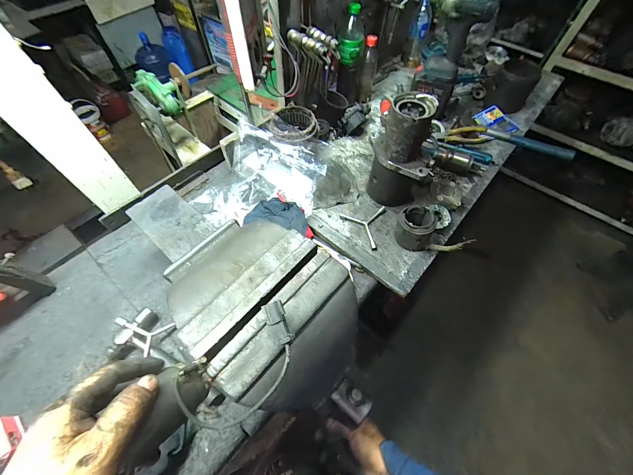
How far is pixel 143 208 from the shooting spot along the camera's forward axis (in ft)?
1.823

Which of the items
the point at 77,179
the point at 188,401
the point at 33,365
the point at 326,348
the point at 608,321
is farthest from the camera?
the point at 608,321

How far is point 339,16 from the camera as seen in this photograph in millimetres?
754

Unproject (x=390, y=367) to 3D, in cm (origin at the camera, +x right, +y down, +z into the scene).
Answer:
(35.0, 61.6, 128.0)

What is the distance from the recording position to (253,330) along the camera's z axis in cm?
31.1

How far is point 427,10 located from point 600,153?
55.67 inches

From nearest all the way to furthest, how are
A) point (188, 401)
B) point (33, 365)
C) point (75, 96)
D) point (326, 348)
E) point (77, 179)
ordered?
point (188, 401)
point (326, 348)
point (33, 365)
point (77, 179)
point (75, 96)

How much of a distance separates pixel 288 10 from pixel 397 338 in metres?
1.289

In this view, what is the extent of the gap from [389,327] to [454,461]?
1.861 feet

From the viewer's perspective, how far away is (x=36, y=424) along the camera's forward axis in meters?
0.189

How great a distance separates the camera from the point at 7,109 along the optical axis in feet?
1.701

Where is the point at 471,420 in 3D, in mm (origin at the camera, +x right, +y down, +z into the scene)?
(701, 826, 1222)

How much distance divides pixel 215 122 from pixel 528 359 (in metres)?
2.084

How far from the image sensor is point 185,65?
231.7 cm

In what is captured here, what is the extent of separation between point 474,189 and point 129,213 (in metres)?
0.833

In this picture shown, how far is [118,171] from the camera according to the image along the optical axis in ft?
2.428

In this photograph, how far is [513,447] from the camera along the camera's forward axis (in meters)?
1.235

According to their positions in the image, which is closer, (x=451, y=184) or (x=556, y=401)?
(x=451, y=184)

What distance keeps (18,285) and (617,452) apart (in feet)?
7.101

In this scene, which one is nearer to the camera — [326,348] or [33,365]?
[326,348]

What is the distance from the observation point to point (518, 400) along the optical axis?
1270 millimetres

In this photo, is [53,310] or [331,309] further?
[53,310]

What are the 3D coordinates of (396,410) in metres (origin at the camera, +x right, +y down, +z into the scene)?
(0.365, 0.793, 1.240)
